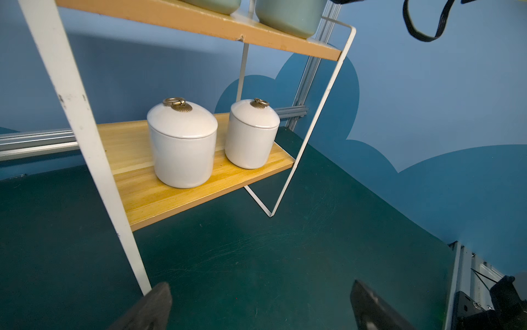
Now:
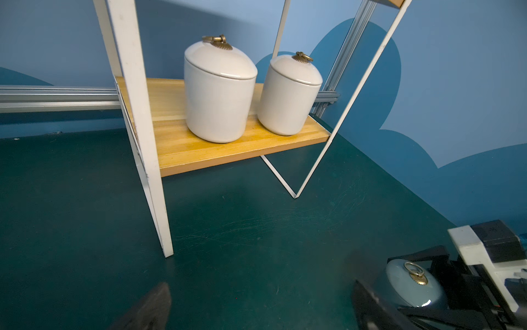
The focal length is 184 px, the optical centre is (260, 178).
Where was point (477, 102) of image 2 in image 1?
[422, 115]
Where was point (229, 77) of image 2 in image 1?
[191, 138]
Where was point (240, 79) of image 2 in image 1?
[202, 138]
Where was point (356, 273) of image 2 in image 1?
[328, 283]
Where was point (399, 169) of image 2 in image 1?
[366, 175]
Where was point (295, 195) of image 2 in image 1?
[270, 213]
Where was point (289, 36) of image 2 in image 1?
[256, 61]
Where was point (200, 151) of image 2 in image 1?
[169, 200]
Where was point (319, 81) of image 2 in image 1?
[277, 123]
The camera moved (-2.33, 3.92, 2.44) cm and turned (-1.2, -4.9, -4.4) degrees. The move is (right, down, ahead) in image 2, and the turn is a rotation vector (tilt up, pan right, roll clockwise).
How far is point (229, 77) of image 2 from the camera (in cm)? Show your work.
Same point in image 1: (191, 138)
Lens distortion: small, but non-square pixels can throw off triangulation
Estimated depth: about 17.0 cm
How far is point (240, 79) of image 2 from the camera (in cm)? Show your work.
Same point in image 1: (202, 138)
Lens distortion: small, but non-square pixels can throw off triangulation
Estimated depth: about 17.5 cm
